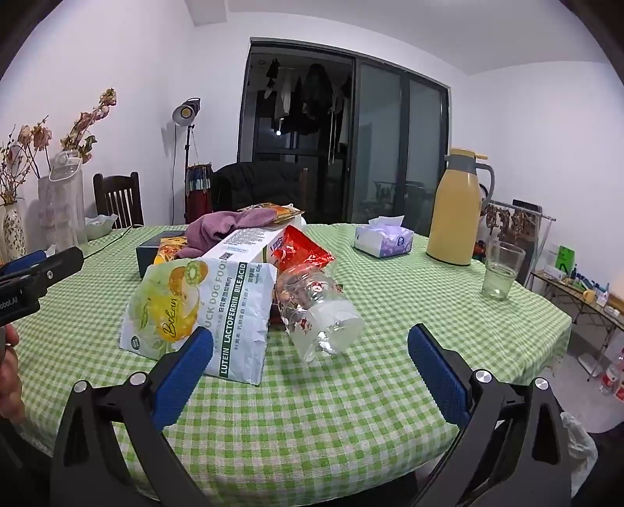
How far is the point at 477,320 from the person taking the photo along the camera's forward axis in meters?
0.297

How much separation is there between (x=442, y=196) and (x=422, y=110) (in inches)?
93.40

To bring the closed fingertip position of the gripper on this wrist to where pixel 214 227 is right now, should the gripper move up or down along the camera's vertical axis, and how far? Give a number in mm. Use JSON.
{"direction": "up", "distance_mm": 83}

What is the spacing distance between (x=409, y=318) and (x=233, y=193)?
1.083 meters

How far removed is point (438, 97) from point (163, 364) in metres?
3.233

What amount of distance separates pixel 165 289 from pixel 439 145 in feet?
9.895

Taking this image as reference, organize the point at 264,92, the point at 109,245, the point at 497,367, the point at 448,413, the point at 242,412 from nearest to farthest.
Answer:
the point at 448,413 → the point at 242,412 → the point at 497,367 → the point at 109,245 → the point at 264,92

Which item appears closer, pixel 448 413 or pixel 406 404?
pixel 448 413

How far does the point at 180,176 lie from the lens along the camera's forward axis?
166.4 centimetres

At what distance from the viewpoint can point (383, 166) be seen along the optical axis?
228.9 centimetres

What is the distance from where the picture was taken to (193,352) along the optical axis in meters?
0.090

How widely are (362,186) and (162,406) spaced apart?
2.467 metres

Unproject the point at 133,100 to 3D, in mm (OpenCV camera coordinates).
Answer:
(-1196, -1078, 1022)

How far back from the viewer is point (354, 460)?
125 mm

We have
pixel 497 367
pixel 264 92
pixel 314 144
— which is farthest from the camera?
pixel 314 144

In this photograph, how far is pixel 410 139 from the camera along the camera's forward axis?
7.338 feet

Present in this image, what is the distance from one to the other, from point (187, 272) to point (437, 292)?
40.6cm

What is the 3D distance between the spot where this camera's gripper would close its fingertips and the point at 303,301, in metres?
0.094

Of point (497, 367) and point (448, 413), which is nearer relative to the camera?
point (448, 413)

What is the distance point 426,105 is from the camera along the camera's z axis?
211.4 cm

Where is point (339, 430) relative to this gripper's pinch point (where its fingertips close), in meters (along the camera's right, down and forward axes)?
(0.022, 0.098, 0.024)

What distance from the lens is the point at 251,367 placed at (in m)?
0.199

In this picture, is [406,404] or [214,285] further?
[214,285]

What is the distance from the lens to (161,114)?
136.9 cm

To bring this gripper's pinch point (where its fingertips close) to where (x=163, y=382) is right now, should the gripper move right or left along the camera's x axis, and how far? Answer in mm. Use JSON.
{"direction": "left", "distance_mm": 52}

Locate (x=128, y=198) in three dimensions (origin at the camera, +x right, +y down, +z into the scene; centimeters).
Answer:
(-90.9, -30.2, 92.8)

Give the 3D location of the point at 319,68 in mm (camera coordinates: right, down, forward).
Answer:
(116, -2357, 2284)
